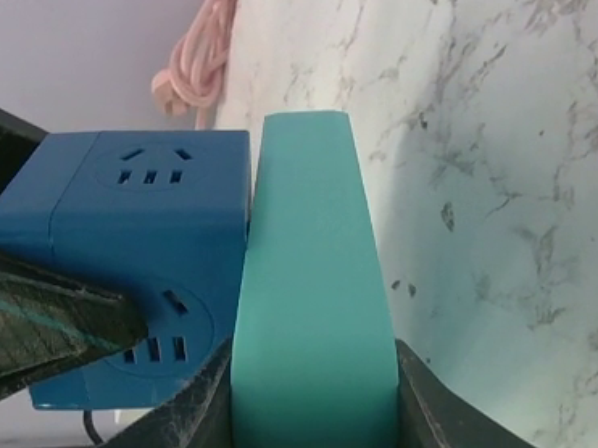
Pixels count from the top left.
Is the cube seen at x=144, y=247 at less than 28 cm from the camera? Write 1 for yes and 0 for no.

1

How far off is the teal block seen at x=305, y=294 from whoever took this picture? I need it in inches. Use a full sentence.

The camera sees the teal block seen at x=305, y=294 at a depth of 5.0 in.

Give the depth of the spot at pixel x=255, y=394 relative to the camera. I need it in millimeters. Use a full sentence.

The distance between the lens and the spot at pixel x=255, y=394 is 111 mm.

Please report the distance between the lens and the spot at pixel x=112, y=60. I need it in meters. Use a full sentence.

Along the camera's viewing axis, the spot at pixel x=112, y=60 is 0.552 m out.

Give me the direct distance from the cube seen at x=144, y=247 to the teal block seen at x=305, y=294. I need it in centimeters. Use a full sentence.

The teal block seen at x=305, y=294 lies at a distance from the cube seen at x=144, y=247 of about 4.0 cm.

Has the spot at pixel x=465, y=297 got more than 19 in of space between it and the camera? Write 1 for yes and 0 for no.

0

